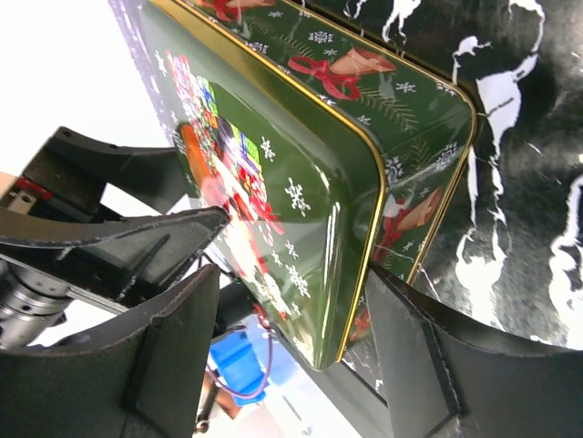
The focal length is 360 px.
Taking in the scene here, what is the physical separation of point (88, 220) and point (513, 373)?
26.8cm

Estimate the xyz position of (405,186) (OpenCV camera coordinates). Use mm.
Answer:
(34, -11, 111)

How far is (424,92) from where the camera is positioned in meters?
0.117

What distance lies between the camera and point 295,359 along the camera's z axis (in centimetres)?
54.3

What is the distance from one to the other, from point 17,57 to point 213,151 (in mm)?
643

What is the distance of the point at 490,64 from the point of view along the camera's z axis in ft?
0.355

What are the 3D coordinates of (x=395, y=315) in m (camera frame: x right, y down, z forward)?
(0.029, 0.026, 0.102)

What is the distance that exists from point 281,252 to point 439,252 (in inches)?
2.91

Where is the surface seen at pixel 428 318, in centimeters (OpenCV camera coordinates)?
(3.2, 2.3, 8.6)

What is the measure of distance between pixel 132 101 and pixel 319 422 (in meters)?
0.695

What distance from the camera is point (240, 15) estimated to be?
15.3 centimetres

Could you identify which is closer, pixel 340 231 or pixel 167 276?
pixel 340 231

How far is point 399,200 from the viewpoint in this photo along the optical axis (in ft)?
0.376

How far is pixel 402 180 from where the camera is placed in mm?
108

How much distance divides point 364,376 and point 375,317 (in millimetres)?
231

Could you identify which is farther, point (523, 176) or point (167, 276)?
point (167, 276)

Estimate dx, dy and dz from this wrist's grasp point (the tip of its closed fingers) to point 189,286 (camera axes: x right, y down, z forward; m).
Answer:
(-0.031, 0.001, -0.037)

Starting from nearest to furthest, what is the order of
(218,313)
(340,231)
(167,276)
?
1. (340,231)
2. (167,276)
3. (218,313)

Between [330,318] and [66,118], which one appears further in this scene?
[66,118]

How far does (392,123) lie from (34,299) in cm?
25.7

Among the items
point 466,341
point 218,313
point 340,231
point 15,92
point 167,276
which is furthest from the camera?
point 15,92

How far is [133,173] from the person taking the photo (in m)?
0.277

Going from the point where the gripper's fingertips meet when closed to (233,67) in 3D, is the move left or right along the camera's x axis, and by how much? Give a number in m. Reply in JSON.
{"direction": "left", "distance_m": 0.021}

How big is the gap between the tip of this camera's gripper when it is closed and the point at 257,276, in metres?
0.076

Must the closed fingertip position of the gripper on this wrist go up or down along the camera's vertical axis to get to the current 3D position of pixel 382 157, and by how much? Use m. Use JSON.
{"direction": "up", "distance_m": 0.038}

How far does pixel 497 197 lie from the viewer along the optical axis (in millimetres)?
127

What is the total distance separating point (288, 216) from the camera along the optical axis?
13.7cm
